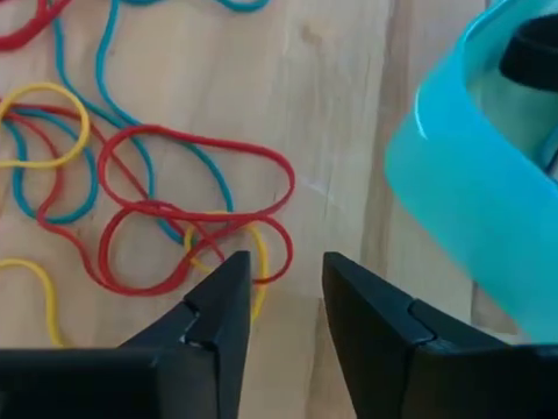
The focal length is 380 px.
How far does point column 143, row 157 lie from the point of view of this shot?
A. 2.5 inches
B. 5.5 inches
B

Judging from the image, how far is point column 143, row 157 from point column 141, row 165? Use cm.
0.3 centimetres.

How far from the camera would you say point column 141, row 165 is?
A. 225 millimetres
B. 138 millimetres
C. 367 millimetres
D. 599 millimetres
B

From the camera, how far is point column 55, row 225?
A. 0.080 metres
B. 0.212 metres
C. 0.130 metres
C

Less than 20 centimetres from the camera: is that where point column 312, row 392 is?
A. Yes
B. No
A

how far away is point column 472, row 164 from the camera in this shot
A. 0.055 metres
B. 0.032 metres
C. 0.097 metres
C

